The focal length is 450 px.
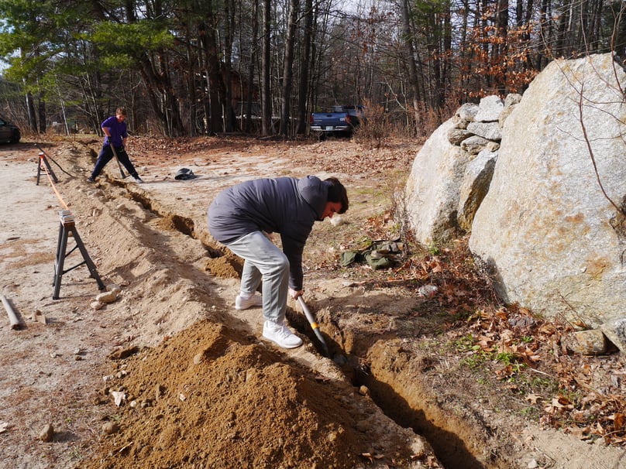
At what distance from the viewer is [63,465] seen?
2775 mm

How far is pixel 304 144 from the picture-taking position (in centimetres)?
1725

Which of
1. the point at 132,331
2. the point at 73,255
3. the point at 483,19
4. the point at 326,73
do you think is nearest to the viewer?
the point at 132,331

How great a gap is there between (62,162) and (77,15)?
18.1ft

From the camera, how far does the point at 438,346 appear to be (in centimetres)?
414

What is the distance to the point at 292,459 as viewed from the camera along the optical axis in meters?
2.64

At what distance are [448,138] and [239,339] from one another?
3975mm

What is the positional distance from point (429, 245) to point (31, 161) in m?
15.9

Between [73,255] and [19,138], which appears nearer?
[73,255]

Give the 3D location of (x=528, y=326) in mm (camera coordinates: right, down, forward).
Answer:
(1957, 833, 4078)

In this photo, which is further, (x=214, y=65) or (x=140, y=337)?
(x=214, y=65)

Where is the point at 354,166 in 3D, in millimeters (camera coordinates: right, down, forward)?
(1030, -1703, 11172)

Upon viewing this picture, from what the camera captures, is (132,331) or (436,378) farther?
(132,331)

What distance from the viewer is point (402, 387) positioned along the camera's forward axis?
3.86 metres

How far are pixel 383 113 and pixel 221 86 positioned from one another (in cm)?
1034

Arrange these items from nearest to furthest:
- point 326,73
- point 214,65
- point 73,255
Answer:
point 73,255 < point 214,65 < point 326,73

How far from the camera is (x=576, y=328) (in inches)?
151

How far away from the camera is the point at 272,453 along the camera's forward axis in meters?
2.65

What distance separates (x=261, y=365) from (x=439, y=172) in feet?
12.8

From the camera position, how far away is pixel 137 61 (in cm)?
1755

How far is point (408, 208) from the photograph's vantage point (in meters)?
6.46

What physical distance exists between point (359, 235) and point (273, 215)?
291 centimetres

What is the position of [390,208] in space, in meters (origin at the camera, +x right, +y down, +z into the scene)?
(1.20, -0.40, 6.92)
